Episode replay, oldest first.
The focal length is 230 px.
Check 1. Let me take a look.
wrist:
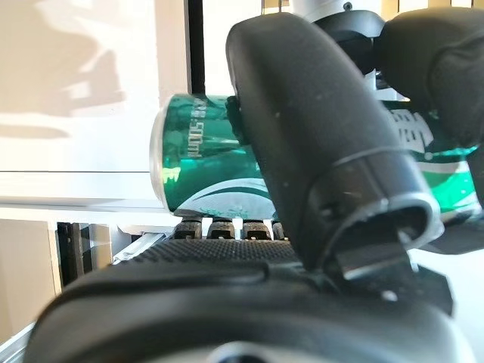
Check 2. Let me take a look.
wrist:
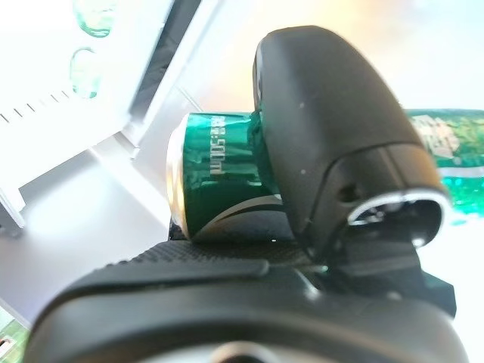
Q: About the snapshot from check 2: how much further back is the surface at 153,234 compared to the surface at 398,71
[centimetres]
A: Approximately 46cm
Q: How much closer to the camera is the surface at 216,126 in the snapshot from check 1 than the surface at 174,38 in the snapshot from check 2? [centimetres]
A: 33cm
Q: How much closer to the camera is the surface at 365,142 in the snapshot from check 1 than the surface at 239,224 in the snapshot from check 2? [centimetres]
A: 4cm
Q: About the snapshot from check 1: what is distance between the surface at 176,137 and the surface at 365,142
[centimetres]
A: Approximately 8cm
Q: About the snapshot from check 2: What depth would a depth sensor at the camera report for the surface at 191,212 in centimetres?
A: Approximately 9cm
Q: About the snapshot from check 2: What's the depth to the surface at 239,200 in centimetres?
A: Approximately 9cm
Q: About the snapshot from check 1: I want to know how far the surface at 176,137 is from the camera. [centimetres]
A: Approximately 10cm
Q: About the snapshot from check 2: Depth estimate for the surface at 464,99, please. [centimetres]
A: Approximately 24cm
